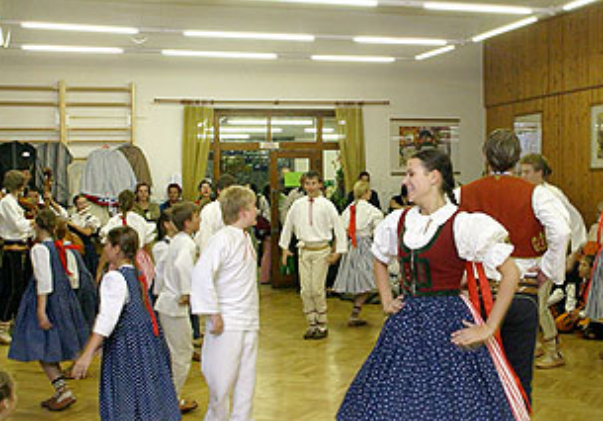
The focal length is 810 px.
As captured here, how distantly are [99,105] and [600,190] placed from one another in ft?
23.1

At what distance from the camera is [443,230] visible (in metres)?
3.13

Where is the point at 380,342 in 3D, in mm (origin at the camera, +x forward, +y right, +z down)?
(3261, 323, 524)

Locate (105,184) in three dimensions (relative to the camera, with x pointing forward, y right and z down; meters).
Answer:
(11.48, -2.67, -0.38)

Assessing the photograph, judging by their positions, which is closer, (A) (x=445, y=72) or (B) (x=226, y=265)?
(B) (x=226, y=265)

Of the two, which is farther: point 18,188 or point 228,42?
point 228,42

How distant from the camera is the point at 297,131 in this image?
12848 mm

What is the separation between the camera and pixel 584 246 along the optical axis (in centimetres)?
649

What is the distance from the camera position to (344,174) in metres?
12.7

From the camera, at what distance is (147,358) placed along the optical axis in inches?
175

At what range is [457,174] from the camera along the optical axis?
1286 cm

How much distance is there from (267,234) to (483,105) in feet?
14.2

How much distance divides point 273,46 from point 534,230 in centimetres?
885

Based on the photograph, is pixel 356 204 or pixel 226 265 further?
pixel 356 204

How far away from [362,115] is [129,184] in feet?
12.5

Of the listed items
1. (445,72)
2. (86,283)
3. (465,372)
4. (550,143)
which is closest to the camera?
(465,372)

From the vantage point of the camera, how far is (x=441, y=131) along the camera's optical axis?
13194 mm

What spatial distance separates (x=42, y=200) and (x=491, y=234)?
214 inches

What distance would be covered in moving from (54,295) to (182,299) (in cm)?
114

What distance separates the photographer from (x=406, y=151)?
13015mm

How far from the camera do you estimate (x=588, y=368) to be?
20.9ft

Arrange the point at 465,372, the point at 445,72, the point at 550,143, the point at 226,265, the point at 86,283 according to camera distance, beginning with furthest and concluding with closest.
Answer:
1. the point at 445,72
2. the point at 550,143
3. the point at 86,283
4. the point at 226,265
5. the point at 465,372

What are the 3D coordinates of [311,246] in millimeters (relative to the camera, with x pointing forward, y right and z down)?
(8483, 121, 357)
